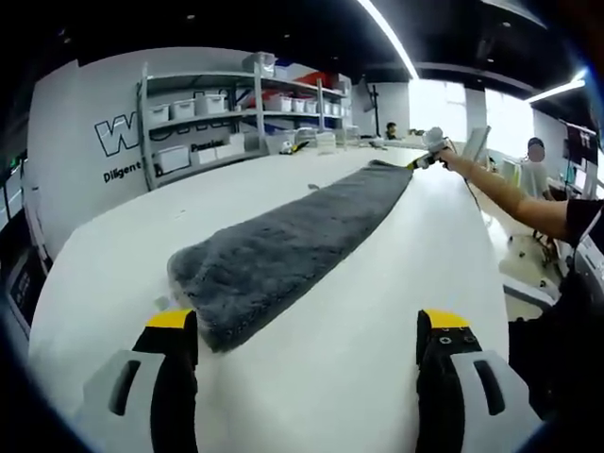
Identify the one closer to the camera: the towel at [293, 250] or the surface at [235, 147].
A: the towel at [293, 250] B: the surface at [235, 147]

A

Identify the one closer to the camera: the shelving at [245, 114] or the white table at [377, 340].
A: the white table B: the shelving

A

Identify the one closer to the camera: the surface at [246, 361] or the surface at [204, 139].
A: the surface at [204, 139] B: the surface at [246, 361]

B

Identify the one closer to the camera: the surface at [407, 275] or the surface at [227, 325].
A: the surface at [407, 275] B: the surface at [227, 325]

B

